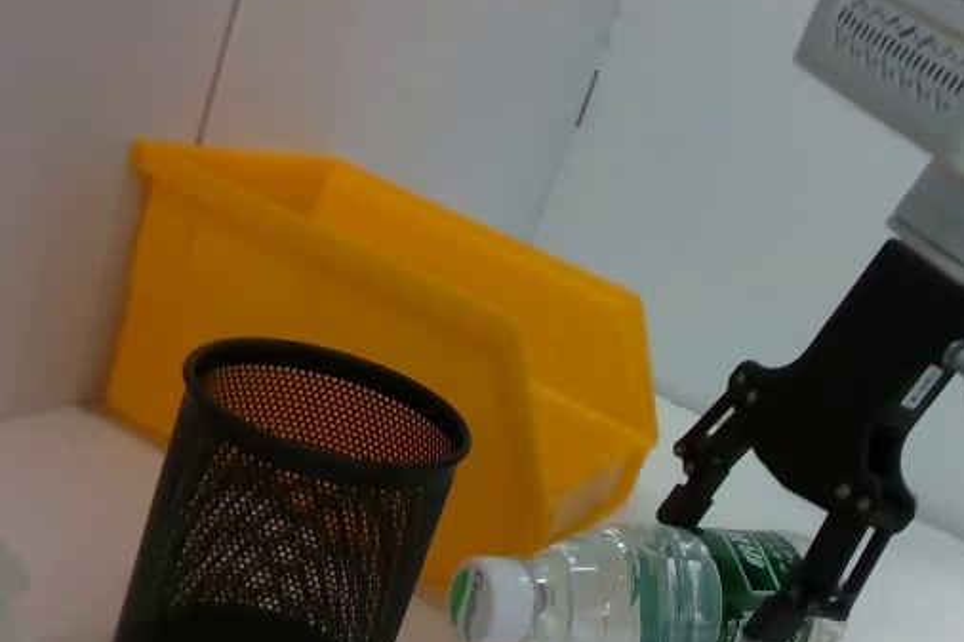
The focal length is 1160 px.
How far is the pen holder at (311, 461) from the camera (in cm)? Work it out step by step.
True span ≈ 7.6 cm
Edge pixels: (144, 530), (408, 599)
Span in pixels = √((408 − 144)² + (599 − 530)²) = 273 px
Depth = focal length × true span / span in pixels = 1160 × 7.6 / 273 = 32.3 cm
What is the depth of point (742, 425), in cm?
43.8
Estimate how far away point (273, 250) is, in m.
0.459
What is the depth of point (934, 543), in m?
0.763
